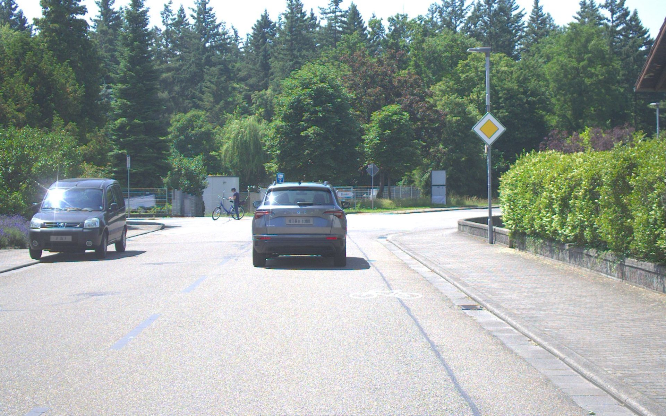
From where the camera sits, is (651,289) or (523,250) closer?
(651,289)

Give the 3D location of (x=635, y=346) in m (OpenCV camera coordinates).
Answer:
(2.86, 1.33, 11.14)

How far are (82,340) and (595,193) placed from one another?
9.53m

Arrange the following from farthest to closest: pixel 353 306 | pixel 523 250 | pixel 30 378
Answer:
pixel 523 250 > pixel 353 306 > pixel 30 378

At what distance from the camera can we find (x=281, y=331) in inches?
490

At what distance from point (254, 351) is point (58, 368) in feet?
6.11

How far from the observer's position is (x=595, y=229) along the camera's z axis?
19273 mm

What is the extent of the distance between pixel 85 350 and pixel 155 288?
22.7 feet

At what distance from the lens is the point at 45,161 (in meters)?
34.5

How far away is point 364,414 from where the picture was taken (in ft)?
26.5

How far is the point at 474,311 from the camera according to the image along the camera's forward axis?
14.8m

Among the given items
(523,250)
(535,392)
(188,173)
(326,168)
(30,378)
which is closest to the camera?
(535,392)

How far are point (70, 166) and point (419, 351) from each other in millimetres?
25065

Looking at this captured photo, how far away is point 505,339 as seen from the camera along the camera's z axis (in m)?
12.1

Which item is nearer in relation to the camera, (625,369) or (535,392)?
(535,392)

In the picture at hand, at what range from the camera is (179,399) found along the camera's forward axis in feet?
28.0

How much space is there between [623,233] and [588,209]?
1.97m

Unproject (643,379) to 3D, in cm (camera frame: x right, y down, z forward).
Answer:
(244, 136, 927)

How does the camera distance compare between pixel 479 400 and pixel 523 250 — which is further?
pixel 523 250

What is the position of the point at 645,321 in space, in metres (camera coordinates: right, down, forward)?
(3.40, 1.27, 12.84)

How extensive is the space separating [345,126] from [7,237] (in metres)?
48.9

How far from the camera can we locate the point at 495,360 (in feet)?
34.6

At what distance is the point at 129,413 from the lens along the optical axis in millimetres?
7936
